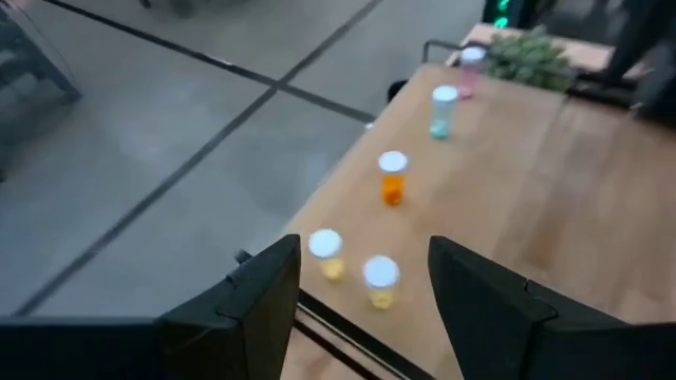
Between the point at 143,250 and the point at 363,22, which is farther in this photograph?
the point at 363,22

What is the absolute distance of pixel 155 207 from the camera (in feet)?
5.554

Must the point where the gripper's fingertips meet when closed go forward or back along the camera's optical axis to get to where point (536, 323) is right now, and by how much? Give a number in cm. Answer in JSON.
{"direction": "back", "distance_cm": 5.0}

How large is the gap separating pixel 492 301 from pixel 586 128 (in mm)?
663

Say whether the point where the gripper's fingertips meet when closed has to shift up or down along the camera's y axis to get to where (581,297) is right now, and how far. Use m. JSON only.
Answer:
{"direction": "down", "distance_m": 0.113}

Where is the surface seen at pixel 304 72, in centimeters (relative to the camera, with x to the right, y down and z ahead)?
(-22.8, -77.7, 220.3)

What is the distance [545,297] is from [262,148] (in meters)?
1.855

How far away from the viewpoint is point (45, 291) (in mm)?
1498

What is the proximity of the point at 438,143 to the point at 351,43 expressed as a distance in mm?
2137

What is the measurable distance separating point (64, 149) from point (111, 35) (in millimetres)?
1352

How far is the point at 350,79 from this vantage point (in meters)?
2.100

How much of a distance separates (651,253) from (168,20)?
135.36 inches

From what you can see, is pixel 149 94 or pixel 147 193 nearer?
pixel 147 193

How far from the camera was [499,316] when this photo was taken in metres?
0.070

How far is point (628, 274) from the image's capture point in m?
0.435

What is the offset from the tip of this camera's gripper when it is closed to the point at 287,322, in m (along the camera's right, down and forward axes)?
(-0.023, 0.014, -0.023)

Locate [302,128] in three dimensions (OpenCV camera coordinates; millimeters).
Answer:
(-208, -357, 1896)

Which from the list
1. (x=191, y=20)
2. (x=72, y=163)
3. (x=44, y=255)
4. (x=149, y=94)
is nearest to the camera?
(x=44, y=255)

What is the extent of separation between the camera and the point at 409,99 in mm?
468

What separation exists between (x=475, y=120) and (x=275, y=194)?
1.314 metres

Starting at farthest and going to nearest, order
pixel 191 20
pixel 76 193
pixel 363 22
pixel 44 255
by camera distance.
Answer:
pixel 191 20 > pixel 363 22 > pixel 76 193 > pixel 44 255

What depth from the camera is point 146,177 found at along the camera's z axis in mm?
1826

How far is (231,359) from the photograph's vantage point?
0.168 feet

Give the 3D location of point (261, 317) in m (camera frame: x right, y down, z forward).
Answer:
(-0.015, 0.024, 0.065)

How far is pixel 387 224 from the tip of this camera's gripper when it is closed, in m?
0.253

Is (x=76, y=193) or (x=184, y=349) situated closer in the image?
(x=184, y=349)

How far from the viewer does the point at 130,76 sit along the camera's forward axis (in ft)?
7.998
